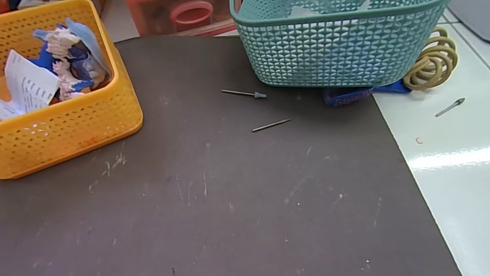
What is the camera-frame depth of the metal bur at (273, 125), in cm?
23.6
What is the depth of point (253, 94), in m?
0.25
